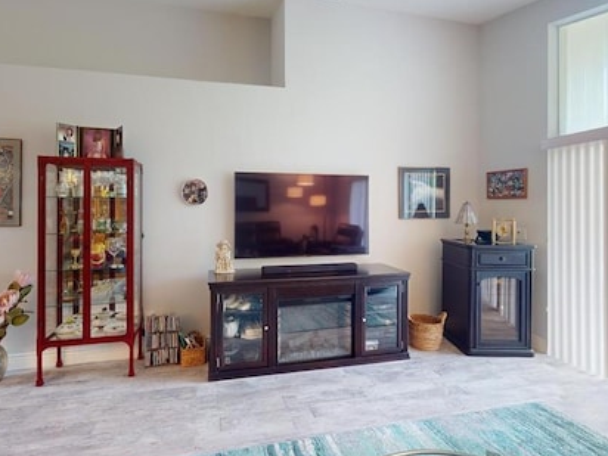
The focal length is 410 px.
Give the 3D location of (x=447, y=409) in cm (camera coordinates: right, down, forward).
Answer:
(99, 125, 282)

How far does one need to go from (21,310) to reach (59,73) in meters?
2.06

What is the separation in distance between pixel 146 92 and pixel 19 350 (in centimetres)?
254

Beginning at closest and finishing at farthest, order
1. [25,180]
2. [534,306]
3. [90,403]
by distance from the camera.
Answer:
[90,403]
[25,180]
[534,306]

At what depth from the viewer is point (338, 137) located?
4288 mm

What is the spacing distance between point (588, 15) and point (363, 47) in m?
1.98

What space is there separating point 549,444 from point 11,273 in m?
4.18

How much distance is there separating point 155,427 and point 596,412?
9.69 feet

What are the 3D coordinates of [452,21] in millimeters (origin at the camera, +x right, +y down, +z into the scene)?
(1628, -2276, 4647)

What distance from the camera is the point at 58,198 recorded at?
133 inches

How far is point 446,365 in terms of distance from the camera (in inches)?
144

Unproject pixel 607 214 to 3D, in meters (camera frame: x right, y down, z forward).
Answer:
(2.51, -0.11, 3.49)

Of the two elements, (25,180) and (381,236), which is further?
(381,236)

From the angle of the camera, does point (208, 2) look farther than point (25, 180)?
Yes

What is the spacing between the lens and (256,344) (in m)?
3.42

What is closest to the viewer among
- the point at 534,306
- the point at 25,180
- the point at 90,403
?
the point at 90,403

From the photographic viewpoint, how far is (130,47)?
4.17 meters

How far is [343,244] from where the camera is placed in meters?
4.20

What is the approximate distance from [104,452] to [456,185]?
4.10 meters

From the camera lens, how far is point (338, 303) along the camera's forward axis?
3.71 m

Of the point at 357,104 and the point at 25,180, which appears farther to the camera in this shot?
the point at 357,104

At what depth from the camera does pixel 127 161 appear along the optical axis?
3.34 metres

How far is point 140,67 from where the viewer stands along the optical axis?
4204 millimetres
